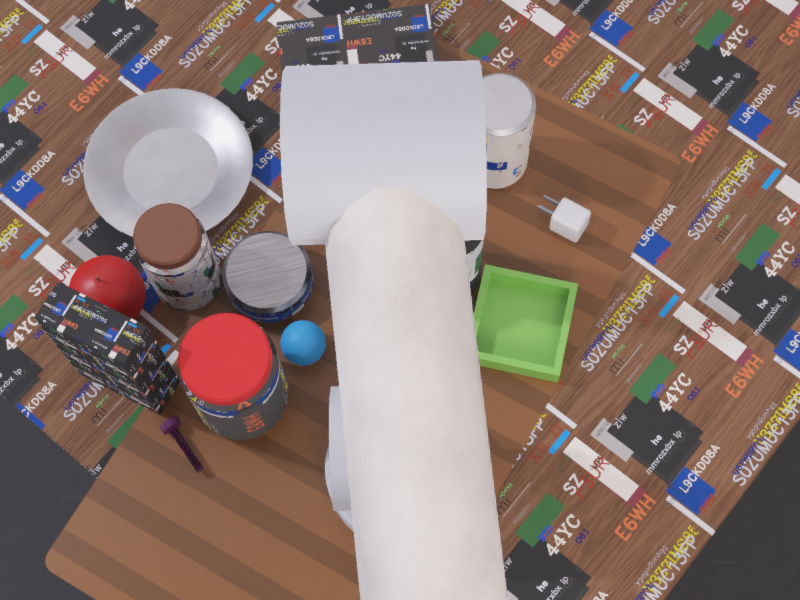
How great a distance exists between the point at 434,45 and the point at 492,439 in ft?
1.35

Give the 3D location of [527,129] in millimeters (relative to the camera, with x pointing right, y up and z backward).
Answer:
(118, 158, -1245)

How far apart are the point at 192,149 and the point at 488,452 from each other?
691 mm

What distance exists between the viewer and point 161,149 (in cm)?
136.2

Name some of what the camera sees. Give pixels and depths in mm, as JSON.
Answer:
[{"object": "can", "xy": [507, 127], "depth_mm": 1230}, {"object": "jar", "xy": [177, 256], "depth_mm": 1195}]

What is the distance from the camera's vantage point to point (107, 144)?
1.35 m

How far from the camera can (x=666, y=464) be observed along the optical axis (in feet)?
4.08

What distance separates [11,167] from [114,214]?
129 mm

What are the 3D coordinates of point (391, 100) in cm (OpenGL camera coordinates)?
(-0.5, 11.3, -76.2)

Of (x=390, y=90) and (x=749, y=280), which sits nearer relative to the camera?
(x=390, y=90)

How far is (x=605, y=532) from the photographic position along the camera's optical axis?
4.008 feet

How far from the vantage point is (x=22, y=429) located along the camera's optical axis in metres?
1.99

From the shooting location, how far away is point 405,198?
2.499 feet

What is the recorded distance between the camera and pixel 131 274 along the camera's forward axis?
1261 millimetres

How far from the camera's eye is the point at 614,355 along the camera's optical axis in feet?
4.20

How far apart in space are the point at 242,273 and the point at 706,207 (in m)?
0.46

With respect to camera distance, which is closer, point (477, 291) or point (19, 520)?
point (477, 291)

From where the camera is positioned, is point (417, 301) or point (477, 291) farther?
point (477, 291)
